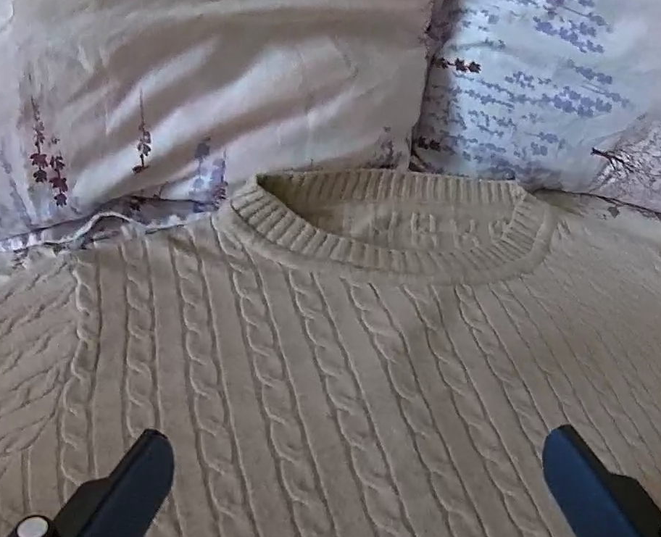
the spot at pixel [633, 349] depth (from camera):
0.23 metres
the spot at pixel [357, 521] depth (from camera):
0.15 metres
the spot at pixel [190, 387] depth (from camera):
0.18 metres
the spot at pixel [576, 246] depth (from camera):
0.30 metres
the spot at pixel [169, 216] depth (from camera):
0.27 metres
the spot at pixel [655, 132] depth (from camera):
0.32 metres
